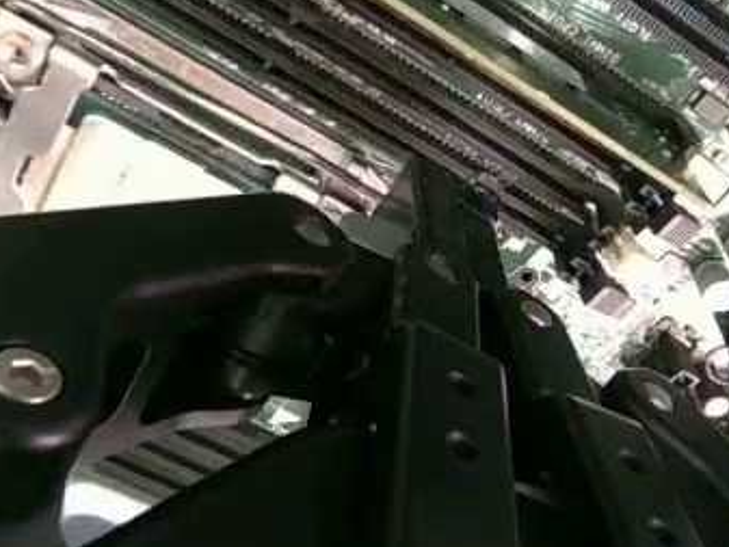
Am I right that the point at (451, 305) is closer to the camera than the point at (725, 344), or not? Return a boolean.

true

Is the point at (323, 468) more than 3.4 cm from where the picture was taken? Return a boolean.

true

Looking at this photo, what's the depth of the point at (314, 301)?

10.9 cm

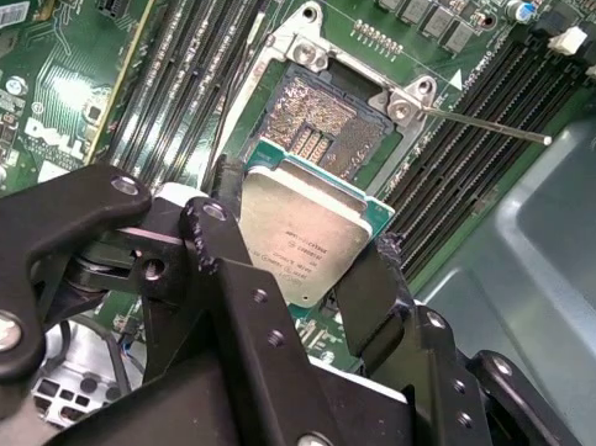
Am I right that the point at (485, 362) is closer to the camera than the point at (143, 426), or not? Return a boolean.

false

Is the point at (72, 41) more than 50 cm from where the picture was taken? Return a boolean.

false

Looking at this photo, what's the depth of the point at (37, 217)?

8.0 cm

